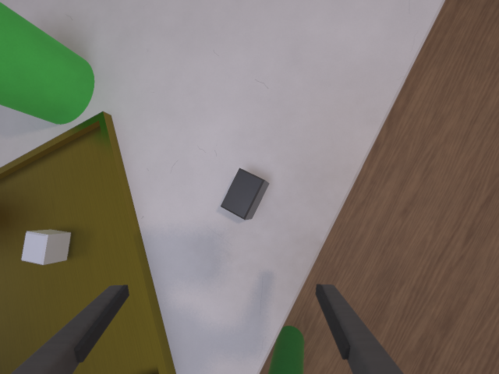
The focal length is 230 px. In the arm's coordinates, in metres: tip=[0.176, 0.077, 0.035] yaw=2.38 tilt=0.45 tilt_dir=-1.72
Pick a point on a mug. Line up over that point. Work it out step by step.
Mug: at (40, 72)
Spot straight below the gripper: (260, 254)
Offset right in the image ~ -0.188 m
Offset up in the image ~ 0.157 m
Image right, in the arm's axes = (cos(yaw), sin(yaw)) = (cos(2.38), sin(2.38)) = (-0.724, 0.690)
Image up, in the arm's axes = (-sin(yaw), cos(yaw)) = (-0.690, -0.724)
Move = offset right * image right + offset up * image up = -0.188 * (-0.724, 0.690) + 0.157 * (-0.690, -0.724) = (0.028, -0.243) m
New position = tip + move = (0.176, 0.077) + (0.028, -0.243) = (0.204, -0.166) m
Distance to move = sqrt(0.028**2 + (-0.243)**2) = 0.245 m
Lined up to begin with (within 0.02 m)? 0.245 >= 0.02, so no
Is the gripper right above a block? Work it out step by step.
Block: at (245, 194)
Spot straight below the gripper: (260, 254)
Offset right in the image ~ -0.007 m
Offset up in the image ~ 0.048 m
Image right, in the arm's axes = (cos(yaw), sin(yaw)) = (cos(2.38), sin(2.38)) = (-0.724, 0.690)
Image up, in the arm's axes = (-sin(yaw), cos(yaw)) = (-0.690, -0.724)
Move = offset right * image right + offset up * image up = -0.007 * (-0.724, 0.690) + 0.048 * (-0.690, -0.724) = (-0.028, -0.040) m
New position = tip + move = (0.176, 0.077) + (-0.028, -0.040) = (0.148, 0.037) m
Distance to move = sqrt((-0.028)**2 + (-0.040)**2) = 0.049 m
Lined up (within 0.02 m)? 0.049 >= 0.02, so no
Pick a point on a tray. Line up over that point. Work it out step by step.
Tray: at (97, 259)
Spot straight below the gripper: (260, 254)
Offset right in the image ~ -0.160 m
Offset up in the image ~ -0.012 m
Image right, in the arm's axes = (cos(yaw), sin(yaw)) = (cos(2.38), sin(2.38)) = (-0.724, 0.690)
Image up, in the arm's axes = (-sin(yaw), cos(yaw)) = (-0.690, -0.724)
Move = offset right * image right + offset up * image up = -0.160 * (-0.724, 0.690) + (-0.012) * (-0.690, -0.724) = (0.124, -0.102) m
New position = tip + move = (0.176, 0.077) + (0.124, -0.102) = (0.300, -0.025) m
Distance to move = sqrt(0.124**2 + (-0.102)**2) = 0.161 m
Lined up to begin with (within 0.02 m)? 0.161 >= 0.02, so no
